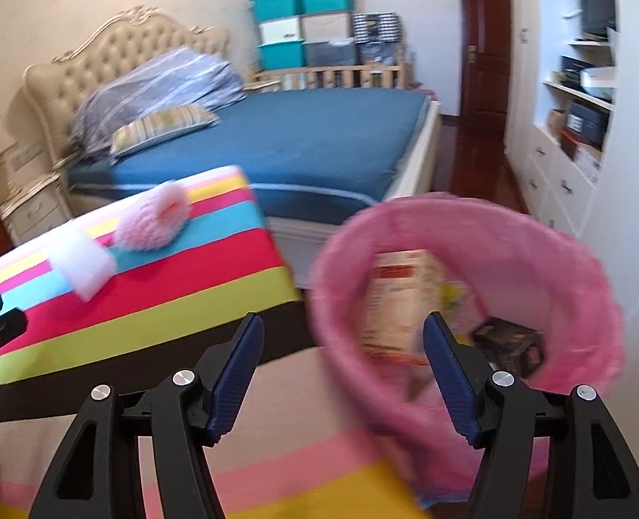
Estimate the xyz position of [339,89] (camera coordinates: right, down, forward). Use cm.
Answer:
(12.0, -118.3, 186.3)

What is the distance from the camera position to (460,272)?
0.945ft

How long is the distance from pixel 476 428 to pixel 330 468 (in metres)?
0.10

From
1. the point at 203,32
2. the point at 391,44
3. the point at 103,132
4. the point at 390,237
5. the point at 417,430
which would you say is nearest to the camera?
the point at 417,430

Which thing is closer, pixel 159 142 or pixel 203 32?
pixel 159 142

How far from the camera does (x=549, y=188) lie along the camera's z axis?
1.12m

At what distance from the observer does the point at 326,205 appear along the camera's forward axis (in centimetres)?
78.0

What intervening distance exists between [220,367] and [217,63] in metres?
2.29

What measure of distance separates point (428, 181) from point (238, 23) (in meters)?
2.95

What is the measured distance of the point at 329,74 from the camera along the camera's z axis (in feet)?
9.02

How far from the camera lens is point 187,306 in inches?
8.76

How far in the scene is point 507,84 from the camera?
2531mm

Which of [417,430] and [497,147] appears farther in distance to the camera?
[497,147]

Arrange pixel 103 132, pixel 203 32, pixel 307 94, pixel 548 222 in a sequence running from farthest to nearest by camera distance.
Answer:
1. pixel 203 32
2. pixel 307 94
3. pixel 103 132
4. pixel 548 222

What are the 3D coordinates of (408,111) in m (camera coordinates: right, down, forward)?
(0.408, -0.694, 1.249)

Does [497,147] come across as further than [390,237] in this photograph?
Yes

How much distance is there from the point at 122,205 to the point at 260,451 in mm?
416

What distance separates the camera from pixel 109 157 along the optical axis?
109.5cm

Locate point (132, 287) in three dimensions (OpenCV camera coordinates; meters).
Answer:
(-0.176, 0.028, 0.244)

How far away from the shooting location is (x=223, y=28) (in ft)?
7.54

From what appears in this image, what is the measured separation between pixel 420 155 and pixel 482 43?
2.84m

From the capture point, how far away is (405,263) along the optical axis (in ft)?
0.83

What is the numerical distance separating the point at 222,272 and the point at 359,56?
3.16 m
